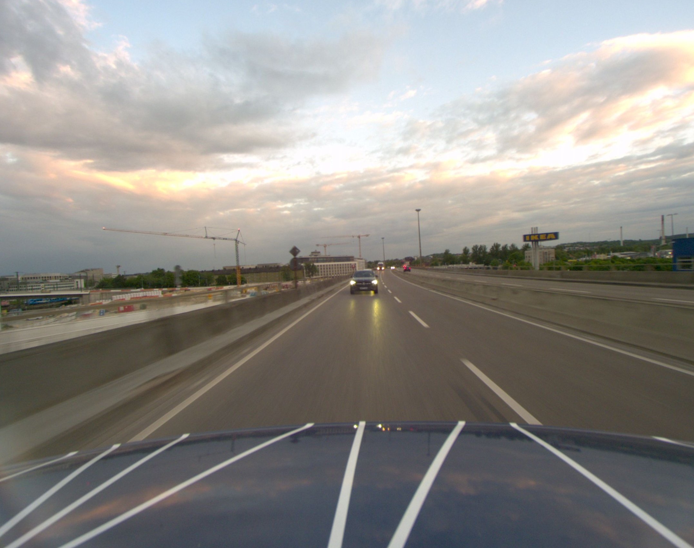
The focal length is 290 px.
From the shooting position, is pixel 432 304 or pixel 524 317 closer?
pixel 524 317

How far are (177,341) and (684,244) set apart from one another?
2751 inches

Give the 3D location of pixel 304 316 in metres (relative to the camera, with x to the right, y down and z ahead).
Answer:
(-1.55, 1.59, 11.18)

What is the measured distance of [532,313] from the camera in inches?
355

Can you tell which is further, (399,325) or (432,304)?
(432,304)

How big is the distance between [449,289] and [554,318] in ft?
36.9

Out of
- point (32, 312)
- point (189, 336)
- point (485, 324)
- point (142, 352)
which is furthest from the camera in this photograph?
point (32, 312)

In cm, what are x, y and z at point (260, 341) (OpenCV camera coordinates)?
(-212, 166, 743)

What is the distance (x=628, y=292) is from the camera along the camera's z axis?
1292 centimetres

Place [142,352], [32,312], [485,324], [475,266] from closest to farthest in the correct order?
[142,352], [485,324], [32,312], [475,266]

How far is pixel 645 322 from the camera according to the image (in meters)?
5.52

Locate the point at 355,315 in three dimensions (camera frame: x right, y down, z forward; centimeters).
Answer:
(35, 153, 1075)

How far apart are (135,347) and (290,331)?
13.8ft

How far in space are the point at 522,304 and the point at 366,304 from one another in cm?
665

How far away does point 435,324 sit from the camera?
857cm

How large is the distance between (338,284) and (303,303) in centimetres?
1569

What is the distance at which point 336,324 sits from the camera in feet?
30.3

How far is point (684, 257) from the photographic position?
1809 inches

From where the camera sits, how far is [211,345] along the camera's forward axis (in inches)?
252

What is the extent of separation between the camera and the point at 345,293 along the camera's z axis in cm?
2154

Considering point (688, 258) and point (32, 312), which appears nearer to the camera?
point (32, 312)

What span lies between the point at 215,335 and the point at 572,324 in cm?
872

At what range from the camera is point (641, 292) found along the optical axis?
13122 mm
